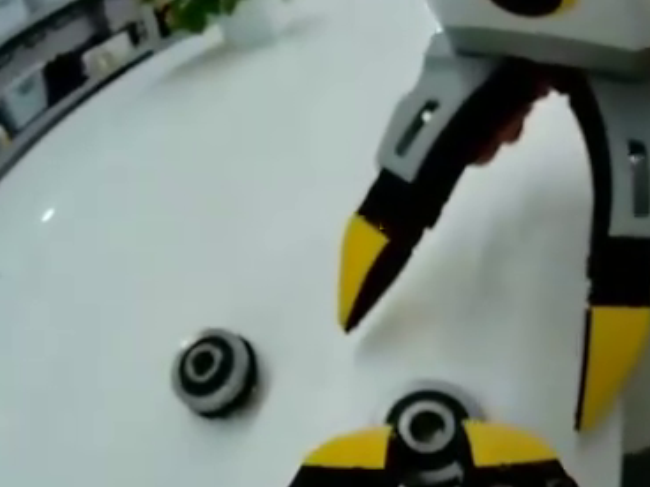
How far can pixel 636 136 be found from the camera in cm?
8.8

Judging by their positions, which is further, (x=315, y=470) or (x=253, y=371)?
(x=253, y=371)

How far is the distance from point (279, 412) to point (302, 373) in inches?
0.86

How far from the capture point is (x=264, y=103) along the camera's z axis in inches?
16.49

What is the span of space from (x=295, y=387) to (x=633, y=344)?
140mm

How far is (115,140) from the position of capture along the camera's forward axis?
1.643ft

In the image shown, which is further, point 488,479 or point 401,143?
point 401,143

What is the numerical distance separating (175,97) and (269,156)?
35.0cm

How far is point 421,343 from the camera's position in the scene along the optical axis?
0.537 feet

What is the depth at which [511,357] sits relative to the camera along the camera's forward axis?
5.73 inches

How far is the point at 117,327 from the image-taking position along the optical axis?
0.732 feet

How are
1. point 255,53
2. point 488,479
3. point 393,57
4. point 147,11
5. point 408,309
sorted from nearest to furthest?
point 488,479, point 408,309, point 393,57, point 255,53, point 147,11

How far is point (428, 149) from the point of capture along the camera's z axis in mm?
137

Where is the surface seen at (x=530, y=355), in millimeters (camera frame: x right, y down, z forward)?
(89, 51, 143)

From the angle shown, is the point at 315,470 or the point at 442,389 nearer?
the point at 315,470

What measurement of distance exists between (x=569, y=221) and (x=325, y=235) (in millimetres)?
150

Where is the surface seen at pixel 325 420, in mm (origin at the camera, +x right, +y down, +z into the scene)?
(-3, 76, 150)

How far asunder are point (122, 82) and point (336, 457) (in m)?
1.125

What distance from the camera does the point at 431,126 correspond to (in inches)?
5.37

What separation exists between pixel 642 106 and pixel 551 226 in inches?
4.53

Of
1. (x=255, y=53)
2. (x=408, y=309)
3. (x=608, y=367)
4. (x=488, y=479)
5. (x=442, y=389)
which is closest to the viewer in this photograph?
(x=488, y=479)

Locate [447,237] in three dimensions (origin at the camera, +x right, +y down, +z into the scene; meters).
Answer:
(0.069, -0.004, 0.205)

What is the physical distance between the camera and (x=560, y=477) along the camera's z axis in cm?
5.8
